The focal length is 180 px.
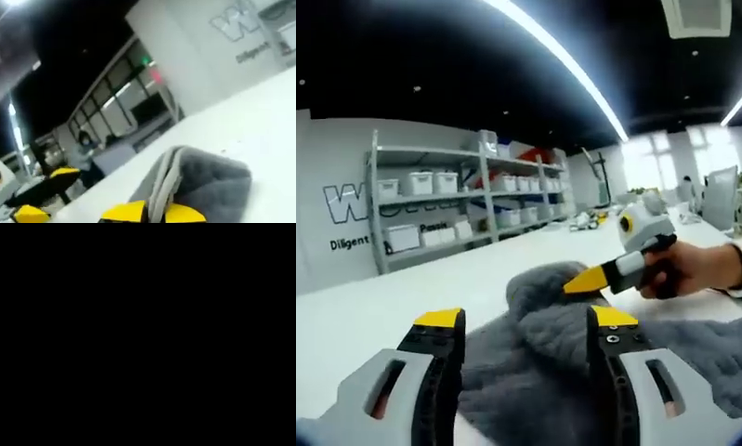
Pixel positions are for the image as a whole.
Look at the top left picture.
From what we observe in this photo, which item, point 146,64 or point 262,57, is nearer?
point 262,57

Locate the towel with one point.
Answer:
(207,182)

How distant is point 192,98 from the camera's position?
2.631m

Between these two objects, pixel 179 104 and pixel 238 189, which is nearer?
pixel 238 189

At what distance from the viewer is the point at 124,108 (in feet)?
14.692

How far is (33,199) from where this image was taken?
0.688 feet

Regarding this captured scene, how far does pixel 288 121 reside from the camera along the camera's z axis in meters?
0.242

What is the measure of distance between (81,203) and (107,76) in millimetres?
4257

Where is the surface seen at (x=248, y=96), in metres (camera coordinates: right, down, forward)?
(0.396, -0.065, 0.620)

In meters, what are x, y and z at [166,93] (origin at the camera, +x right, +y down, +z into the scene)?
(0.294, -0.282, 2.763)

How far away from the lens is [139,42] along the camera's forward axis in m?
3.608

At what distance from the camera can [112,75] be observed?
171.07 inches

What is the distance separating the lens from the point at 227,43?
221.7cm

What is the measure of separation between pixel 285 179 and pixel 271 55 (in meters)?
2.452

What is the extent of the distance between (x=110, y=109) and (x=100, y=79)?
0.862m

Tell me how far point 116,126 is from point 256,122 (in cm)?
466.3

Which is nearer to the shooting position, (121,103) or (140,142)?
(140,142)

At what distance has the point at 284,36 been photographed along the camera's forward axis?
1.405 meters
